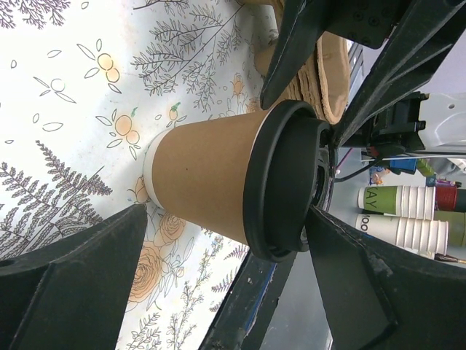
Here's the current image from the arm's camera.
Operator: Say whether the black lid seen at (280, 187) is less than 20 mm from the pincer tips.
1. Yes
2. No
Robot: 2
